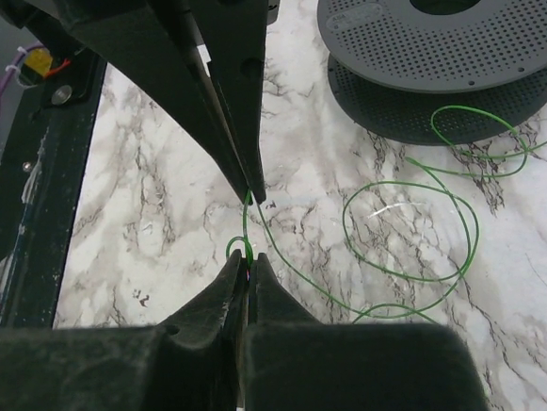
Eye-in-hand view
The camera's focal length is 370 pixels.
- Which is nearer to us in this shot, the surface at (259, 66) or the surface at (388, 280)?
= surface at (259, 66)
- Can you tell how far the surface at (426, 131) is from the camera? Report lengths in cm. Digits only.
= 30.8
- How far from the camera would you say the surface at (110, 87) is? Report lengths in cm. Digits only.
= 45.1
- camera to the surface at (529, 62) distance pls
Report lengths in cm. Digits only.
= 23.8
